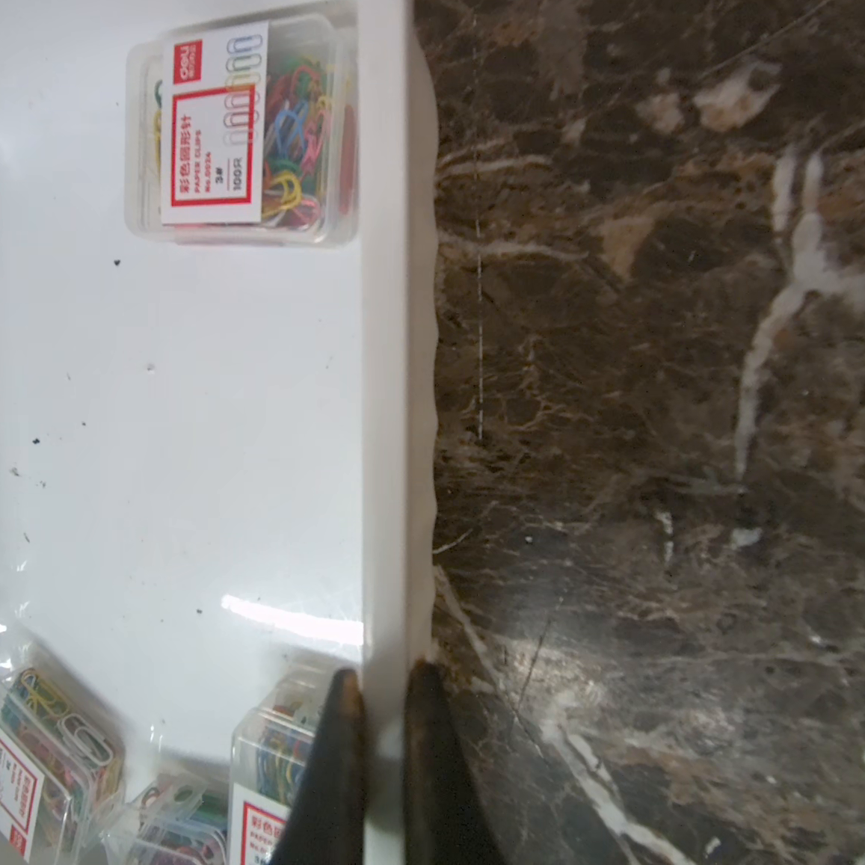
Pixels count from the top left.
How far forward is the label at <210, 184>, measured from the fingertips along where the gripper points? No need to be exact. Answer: 9 centimetres
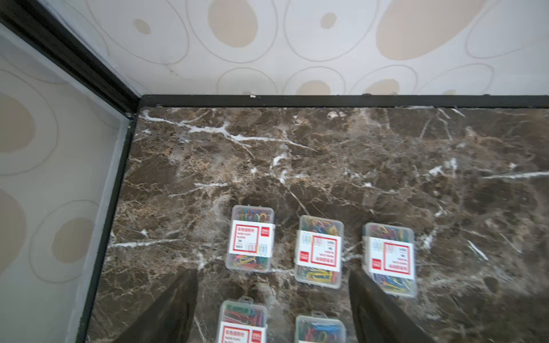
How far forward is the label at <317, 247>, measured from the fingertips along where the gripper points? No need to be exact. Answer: 10 centimetres
